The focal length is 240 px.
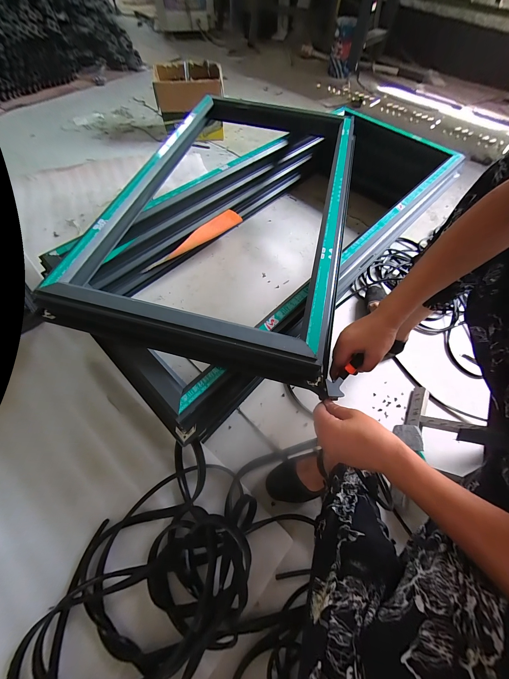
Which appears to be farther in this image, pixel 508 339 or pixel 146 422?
pixel 146 422

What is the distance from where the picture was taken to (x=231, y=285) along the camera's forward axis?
2.891ft

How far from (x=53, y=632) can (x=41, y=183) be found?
59.47 inches

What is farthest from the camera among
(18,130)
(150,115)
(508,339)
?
(150,115)

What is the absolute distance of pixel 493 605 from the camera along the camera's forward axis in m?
0.213

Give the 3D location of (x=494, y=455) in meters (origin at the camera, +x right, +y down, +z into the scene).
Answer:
(0.352, 0.169, 0.346)

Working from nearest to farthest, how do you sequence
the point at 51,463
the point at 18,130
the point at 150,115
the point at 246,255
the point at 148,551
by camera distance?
the point at 148,551
the point at 51,463
the point at 246,255
the point at 18,130
the point at 150,115

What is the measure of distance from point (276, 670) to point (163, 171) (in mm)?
1153

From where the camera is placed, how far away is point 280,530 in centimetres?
53.1

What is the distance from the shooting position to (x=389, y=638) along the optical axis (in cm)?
20.7

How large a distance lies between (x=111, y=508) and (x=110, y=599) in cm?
15.4

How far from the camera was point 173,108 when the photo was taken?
1202mm

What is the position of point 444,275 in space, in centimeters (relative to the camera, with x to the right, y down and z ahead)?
(27.3, -9.2, 34.0)

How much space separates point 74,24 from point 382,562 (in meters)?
2.822

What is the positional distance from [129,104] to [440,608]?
7.881ft

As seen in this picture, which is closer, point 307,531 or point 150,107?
point 307,531

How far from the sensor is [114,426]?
626mm

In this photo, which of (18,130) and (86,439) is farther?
(18,130)

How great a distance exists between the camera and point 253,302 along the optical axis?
853 mm

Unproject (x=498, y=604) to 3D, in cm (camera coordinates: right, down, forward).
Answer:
(22.1, 24.0, 21.5)

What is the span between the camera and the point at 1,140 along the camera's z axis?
116.6 centimetres

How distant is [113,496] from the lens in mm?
558

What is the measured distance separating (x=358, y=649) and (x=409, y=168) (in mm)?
1406
